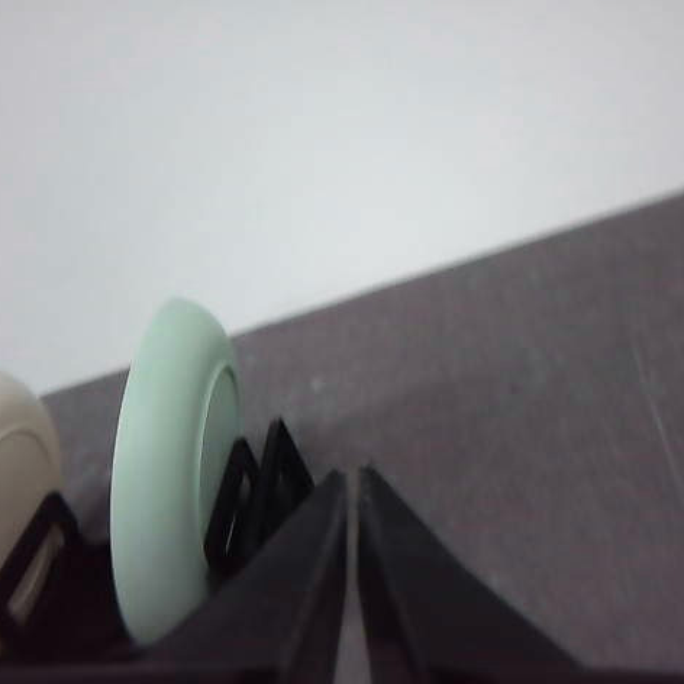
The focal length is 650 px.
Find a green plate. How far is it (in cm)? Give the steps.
Pixel: (181, 415)
Endpoints: (134, 639), (204, 310)
Span in pixels = sqrt((204 - 134)^2 + (639 - 310)^2) = 336 px
True span: about 17.1 cm
Distance = focal length * true span / span in pixels = 650 * 17.1 / 336 = 33.1 cm
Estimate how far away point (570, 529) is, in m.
0.38
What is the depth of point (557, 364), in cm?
52.0
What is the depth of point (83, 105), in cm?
69.0
